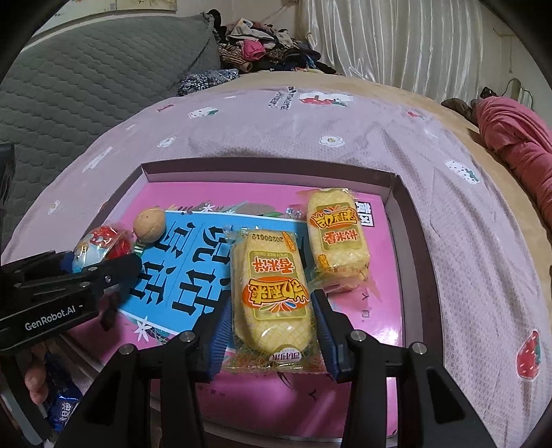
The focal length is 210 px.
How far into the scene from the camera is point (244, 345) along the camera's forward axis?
0.10 metres

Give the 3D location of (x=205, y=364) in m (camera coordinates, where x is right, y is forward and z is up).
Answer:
(-0.024, 0.063, -0.043)

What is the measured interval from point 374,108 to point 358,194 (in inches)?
14.91

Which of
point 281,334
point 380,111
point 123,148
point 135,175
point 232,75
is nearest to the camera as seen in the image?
point 281,334

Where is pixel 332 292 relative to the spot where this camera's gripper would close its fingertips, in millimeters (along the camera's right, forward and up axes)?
(39, 10, 1)

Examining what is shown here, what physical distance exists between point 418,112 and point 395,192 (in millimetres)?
522

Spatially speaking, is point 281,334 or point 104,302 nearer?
point 281,334

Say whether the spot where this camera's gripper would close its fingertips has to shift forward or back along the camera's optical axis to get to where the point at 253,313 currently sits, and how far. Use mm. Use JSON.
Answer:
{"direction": "back", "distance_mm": 30}

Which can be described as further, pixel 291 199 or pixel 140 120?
pixel 140 120

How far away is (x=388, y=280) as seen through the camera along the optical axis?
0.14m

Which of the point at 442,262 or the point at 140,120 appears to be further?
the point at 140,120

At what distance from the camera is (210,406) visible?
0.09 meters

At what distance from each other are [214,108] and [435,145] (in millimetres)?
480

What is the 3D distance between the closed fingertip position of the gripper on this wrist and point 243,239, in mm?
43

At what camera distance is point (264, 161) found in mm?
206

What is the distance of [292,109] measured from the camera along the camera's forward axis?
0.37 meters

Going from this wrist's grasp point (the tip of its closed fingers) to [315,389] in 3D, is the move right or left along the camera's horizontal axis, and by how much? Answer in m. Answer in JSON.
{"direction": "right", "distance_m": 0.023}

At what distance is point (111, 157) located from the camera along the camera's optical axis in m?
0.31

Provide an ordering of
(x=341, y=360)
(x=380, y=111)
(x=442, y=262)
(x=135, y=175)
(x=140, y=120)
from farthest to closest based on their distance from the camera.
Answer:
1. (x=140, y=120)
2. (x=380, y=111)
3. (x=135, y=175)
4. (x=442, y=262)
5. (x=341, y=360)

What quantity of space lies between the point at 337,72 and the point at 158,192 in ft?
6.75

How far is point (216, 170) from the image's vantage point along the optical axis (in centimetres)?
21.9

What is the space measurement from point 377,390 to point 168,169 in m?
0.28

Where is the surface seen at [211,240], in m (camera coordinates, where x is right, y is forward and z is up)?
(-0.053, 0.175, 0.001)

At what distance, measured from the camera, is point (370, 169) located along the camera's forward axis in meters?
0.18

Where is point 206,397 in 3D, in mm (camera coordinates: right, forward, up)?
(-41, 98, -95)

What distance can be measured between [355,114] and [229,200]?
13.38 inches

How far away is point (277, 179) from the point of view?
0.21 m
